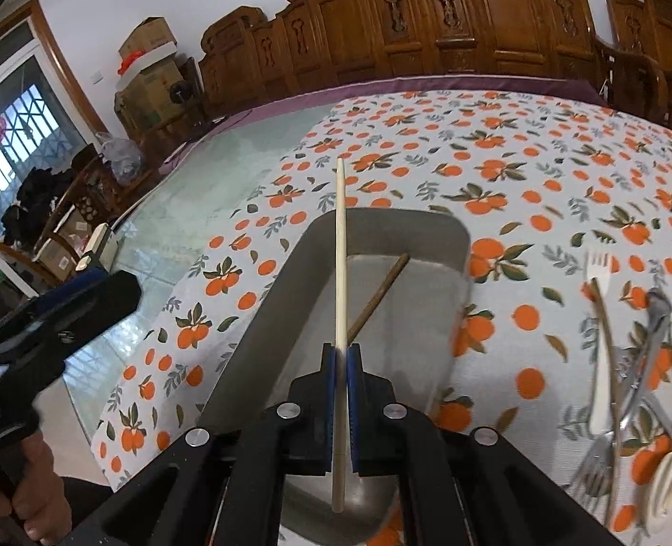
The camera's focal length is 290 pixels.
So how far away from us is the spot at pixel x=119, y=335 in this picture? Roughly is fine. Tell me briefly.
It's roughly 34 centimetres from the lens.
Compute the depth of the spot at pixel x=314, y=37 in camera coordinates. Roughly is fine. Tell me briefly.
Close to 104 centimetres.
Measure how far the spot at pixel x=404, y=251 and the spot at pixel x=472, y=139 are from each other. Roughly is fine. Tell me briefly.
The distance is about 23 centimetres.
